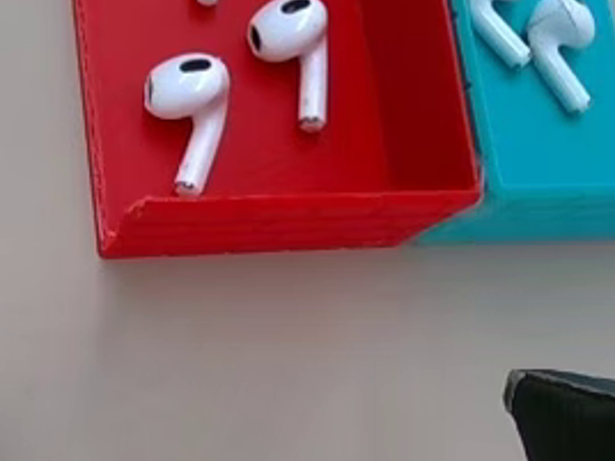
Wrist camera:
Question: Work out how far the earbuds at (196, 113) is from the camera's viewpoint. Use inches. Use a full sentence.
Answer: The range from the camera to the earbuds at (196, 113) is 7.7 inches.

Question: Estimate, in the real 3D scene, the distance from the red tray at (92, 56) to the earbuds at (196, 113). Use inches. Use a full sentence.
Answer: The actual distance between the red tray at (92, 56) and the earbuds at (196, 113) is close to 1.0 inches.

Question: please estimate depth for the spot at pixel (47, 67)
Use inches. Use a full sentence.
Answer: Along the camera's viewing axis, the spot at pixel (47, 67) is 7.7 inches out.

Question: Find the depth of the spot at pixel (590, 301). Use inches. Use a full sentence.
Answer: The spot at pixel (590, 301) sits 9.1 inches from the camera.

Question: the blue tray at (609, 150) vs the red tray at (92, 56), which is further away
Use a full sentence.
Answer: Between the blue tray at (609, 150) and the red tray at (92, 56), the more distant from the lens is the blue tray.

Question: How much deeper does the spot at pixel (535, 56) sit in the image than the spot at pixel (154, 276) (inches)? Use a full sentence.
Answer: Seen from the camera, the spot at pixel (535, 56) lies further off than the spot at pixel (154, 276) by about 2.2 inches.

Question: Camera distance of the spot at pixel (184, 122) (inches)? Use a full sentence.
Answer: Seen from the camera, the spot at pixel (184, 122) lies at a depth of 7.9 inches.

